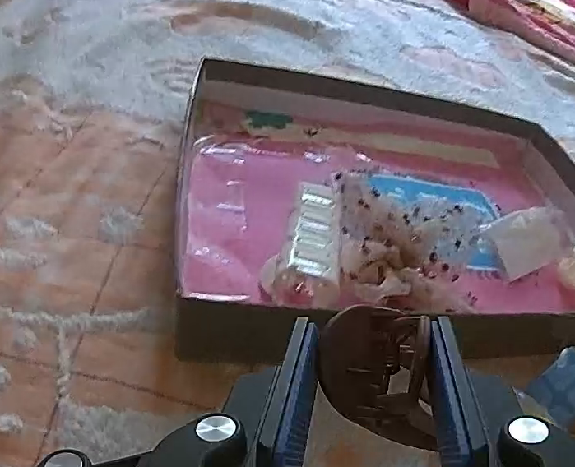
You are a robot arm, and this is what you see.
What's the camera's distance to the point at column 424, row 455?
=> I'd estimate 19.3 centimeters.
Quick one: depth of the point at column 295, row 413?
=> Roughly 9.0 centimeters from the viewpoint.
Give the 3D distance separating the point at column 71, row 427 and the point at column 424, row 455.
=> Looks like 14.2 centimeters.
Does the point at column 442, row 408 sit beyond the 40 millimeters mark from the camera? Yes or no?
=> Yes.
